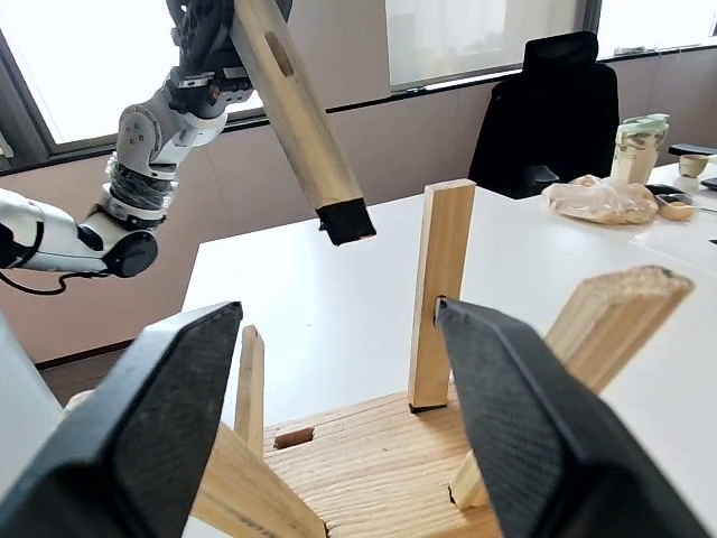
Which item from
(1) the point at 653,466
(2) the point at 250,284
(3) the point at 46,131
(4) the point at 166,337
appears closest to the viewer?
(1) the point at 653,466

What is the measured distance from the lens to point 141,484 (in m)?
0.058

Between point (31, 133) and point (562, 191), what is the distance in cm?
159.2

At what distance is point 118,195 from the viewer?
393 mm

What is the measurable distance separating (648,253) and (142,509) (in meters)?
0.698

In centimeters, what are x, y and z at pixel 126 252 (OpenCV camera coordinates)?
(-27.2, -4.4, 41.3)

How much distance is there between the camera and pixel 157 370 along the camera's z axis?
6.4cm

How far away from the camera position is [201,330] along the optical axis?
78 mm

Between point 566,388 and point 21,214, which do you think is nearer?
point 566,388

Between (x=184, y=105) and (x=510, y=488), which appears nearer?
(x=510, y=488)

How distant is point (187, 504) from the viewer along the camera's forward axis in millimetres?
71

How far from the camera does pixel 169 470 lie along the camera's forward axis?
0.065m

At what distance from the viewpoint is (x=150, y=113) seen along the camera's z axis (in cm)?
33.4

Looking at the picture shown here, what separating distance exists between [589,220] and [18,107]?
5.458 feet

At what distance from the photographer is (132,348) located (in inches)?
2.71

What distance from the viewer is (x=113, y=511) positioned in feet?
0.175

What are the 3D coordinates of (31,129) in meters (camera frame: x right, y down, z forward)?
(-1.063, -0.533, 1.116)

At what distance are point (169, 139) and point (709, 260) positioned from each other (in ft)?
2.435

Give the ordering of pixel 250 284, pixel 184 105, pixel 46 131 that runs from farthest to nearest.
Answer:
pixel 46 131, pixel 250 284, pixel 184 105

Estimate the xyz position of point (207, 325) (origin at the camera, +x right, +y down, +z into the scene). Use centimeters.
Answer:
(-3.4, 0.9, 8.2)

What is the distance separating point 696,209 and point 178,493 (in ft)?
2.969

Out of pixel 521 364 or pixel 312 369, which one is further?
pixel 312 369

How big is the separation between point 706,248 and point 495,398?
0.701 metres
